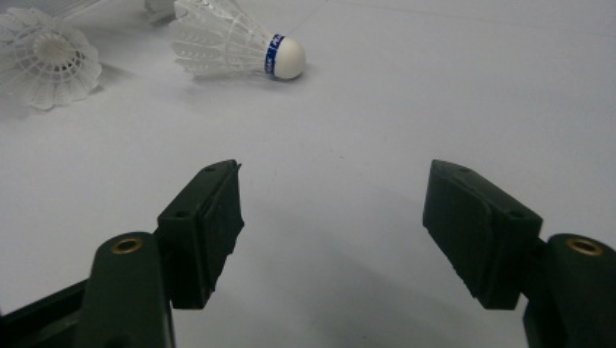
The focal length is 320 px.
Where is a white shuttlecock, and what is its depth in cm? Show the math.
Position in the image: (223, 44)
Edges: (173, 35), (295, 41)
Size in the image = √((295 - 173)² + (41 - 35)²) = 122 px
True size ≈ 7.4 cm
Distance = focal length × true size / size in the image = 320 × 7.4 / 122 = 19.4 cm
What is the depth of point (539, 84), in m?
0.188
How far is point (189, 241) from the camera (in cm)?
6.7
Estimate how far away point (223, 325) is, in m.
0.117
